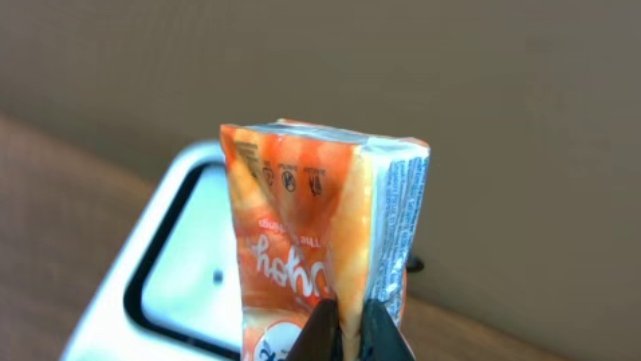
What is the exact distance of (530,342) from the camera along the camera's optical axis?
38.1cm

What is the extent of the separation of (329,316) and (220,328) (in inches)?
4.48

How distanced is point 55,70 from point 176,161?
0.389 ft

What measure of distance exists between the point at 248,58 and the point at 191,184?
0.08 metres

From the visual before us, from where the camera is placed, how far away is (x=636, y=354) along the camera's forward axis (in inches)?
14.99

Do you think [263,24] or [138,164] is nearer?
[263,24]

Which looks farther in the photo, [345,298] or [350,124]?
[350,124]

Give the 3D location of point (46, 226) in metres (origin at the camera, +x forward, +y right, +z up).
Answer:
(0.249, -0.150, -0.025)

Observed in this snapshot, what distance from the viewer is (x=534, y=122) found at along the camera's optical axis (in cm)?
24.7

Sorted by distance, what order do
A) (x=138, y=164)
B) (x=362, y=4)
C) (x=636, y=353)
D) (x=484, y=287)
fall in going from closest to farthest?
(x=362, y=4)
(x=138, y=164)
(x=484, y=287)
(x=636, y=353)

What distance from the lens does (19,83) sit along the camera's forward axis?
0.27m

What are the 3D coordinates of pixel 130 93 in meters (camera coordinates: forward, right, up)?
(0.269, -0.114, 0.053)

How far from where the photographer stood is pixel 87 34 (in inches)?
9.74

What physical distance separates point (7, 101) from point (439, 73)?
0.868 feet

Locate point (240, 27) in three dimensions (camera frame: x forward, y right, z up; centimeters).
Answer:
(23.4, -4.3, 8.3)

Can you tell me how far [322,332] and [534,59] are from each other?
20.7 cm

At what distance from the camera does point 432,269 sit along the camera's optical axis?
13.44 inches

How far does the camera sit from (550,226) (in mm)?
298

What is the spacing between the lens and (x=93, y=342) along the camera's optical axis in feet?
0.54

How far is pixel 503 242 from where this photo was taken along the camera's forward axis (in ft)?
1.03

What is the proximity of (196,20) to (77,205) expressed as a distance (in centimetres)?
12.9

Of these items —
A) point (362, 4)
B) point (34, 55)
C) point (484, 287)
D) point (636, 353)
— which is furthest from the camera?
point (636, 353)

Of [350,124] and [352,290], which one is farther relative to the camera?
[350,124]
